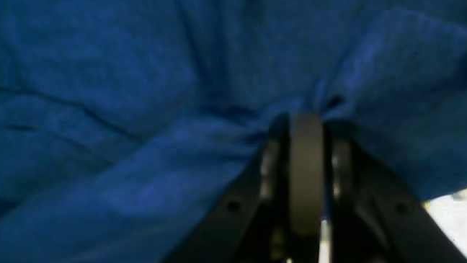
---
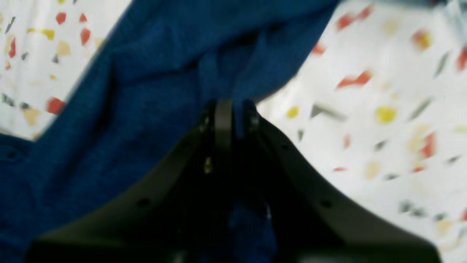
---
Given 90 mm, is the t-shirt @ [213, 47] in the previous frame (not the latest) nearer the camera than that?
no
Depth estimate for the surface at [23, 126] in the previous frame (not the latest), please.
258 mm
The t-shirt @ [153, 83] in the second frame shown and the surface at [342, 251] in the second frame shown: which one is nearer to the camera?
the surface at [342, 251] in the second frame shown
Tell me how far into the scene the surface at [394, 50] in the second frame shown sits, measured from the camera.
122 mm
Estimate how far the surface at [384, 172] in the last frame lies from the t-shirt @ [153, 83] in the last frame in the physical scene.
162 mm
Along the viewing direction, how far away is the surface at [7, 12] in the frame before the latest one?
263 mm
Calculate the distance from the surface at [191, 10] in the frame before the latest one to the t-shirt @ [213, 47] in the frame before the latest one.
22 mm
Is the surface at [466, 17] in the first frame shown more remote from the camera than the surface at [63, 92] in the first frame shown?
no
